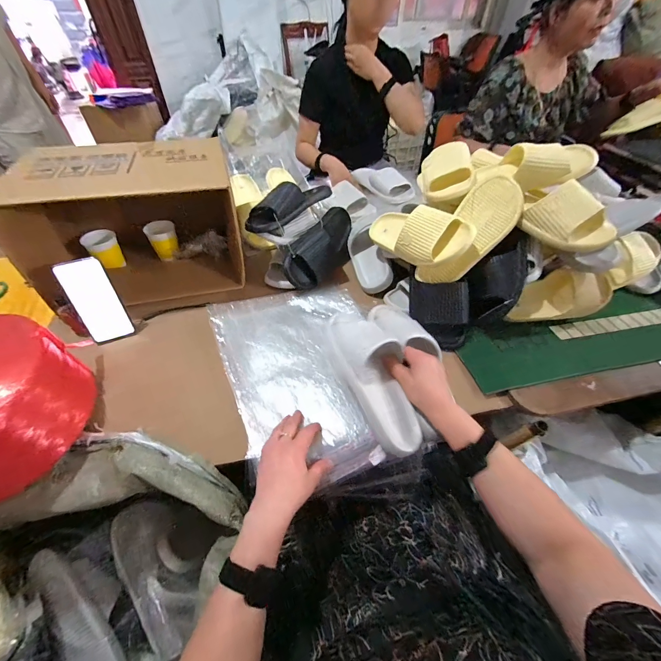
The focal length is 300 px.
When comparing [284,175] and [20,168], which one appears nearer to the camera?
[20,168]

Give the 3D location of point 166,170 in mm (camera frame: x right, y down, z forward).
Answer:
(-340, -330, 625)

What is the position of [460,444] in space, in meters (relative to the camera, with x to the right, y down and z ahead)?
(0.183, 0.162, 0.432)

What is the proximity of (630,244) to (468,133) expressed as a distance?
2.639 ft

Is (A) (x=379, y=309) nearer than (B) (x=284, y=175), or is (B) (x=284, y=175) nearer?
(A) (x=379, y=309)

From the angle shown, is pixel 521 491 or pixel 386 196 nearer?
pixel 521 491

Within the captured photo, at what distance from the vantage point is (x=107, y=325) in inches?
23.59

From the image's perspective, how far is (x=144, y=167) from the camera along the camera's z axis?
62.0cm

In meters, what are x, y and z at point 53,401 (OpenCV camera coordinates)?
(-0.422, 0.108, 0.452)

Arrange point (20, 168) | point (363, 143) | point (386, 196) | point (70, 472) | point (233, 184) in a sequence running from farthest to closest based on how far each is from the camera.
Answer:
point (363, 143) → point (386, 196) → point (233, 184) → point (20, 168) → point (70, 472)

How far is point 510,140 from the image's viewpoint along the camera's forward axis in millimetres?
1287

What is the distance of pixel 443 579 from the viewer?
408 millimetres

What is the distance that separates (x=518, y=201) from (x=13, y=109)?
2149 millimetres

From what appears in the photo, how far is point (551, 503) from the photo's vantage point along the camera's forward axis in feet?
1.219

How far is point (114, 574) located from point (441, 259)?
2.809ft

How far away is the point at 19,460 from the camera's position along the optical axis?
1.484 feet

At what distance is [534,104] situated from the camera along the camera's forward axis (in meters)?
1.234

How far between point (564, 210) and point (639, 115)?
42.39 inches

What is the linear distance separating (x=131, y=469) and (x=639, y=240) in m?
1.167

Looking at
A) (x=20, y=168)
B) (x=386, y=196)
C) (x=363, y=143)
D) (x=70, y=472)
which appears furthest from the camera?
(x=363, y=143)

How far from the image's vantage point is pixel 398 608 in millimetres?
368

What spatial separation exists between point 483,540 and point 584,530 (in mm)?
213

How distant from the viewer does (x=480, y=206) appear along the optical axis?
618 mm
